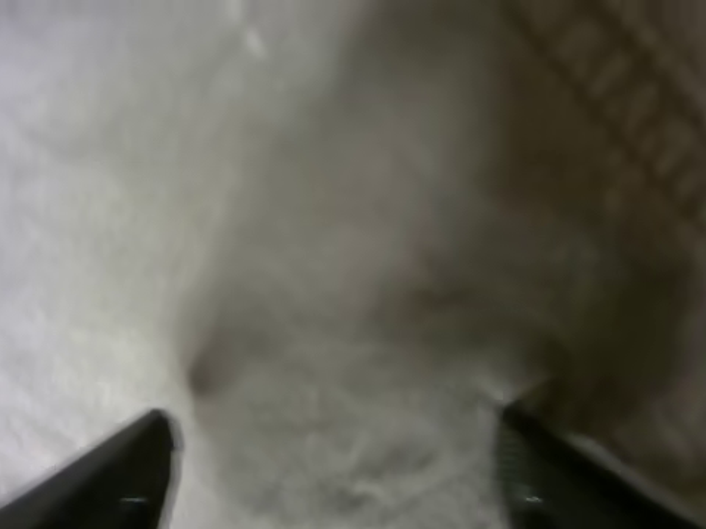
- camera-to-point at (x=577, y=168) distance: 77 mm.
- the point at (x=27, y=479) depth estimate: 141 mm.
- the point at (x=516, y=112) to the point at (x=508, y=369) dist: 47 mm.
- distance from camera to the point at (x=24, y=312): 115 mm.
- camera-to-point at (x=387, y=166) distance: 83 mm.
- the point at (x=516, y=112) distance from lens: 76 mm.
